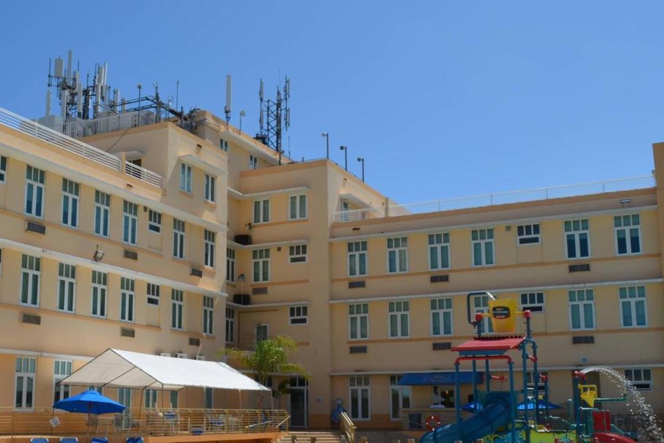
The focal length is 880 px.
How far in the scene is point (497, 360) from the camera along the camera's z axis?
38.5 m

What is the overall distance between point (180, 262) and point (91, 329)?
6.30m

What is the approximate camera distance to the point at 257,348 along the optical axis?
123 ft

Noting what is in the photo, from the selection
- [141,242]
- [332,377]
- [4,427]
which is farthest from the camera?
[332,377]

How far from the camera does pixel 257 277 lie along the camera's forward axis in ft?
141

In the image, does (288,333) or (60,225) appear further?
(288,333)

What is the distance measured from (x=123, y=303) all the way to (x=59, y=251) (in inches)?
157

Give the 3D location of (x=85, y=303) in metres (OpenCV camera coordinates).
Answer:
(-8.85, 2.95, 30.89)

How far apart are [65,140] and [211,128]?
43.7 ft

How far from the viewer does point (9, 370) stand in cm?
2713

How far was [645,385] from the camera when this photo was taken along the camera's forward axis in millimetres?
35298

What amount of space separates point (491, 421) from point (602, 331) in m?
11.3

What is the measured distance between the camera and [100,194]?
32.2 metres

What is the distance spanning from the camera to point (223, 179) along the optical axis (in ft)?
132

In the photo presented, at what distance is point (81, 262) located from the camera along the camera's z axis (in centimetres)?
3034

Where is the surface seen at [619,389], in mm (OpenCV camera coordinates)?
(11332, 6669, 35340)

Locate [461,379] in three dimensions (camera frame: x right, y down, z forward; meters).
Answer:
(5.67, 6.96, 38.85)

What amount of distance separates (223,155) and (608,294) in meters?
17.9

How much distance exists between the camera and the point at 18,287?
2798cm

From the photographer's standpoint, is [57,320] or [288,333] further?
[288,333]

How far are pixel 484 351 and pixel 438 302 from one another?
11079mm

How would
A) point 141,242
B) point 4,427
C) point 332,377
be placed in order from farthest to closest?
1. point 332,377
2. point 141,242
3. point 4,427
